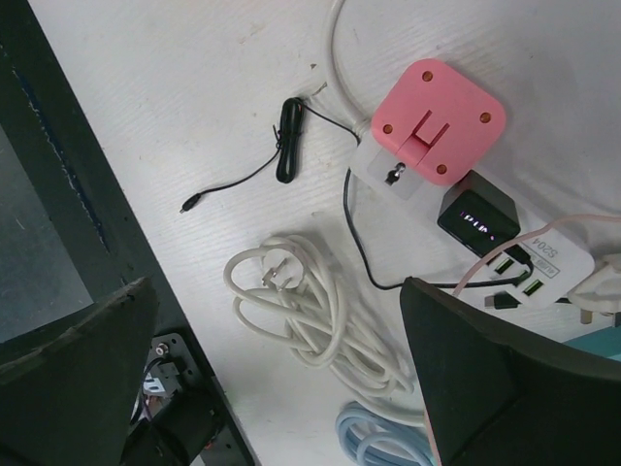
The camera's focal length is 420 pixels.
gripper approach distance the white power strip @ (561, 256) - 0.067 meters
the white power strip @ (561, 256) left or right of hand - Right
